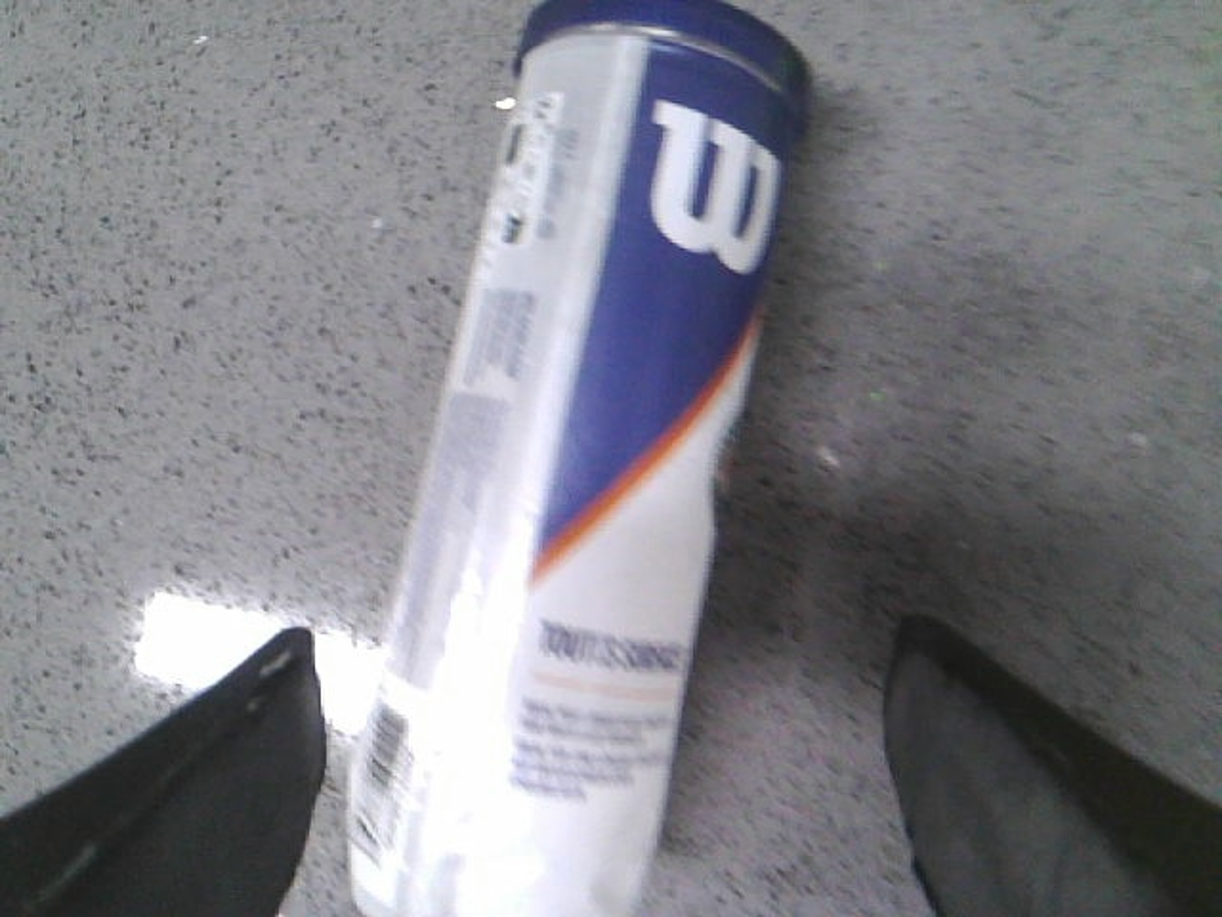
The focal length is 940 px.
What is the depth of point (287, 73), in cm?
29.6
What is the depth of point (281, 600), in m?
0.276
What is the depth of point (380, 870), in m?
0.192
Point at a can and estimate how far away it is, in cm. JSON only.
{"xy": [510, 759], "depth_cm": 18.7}
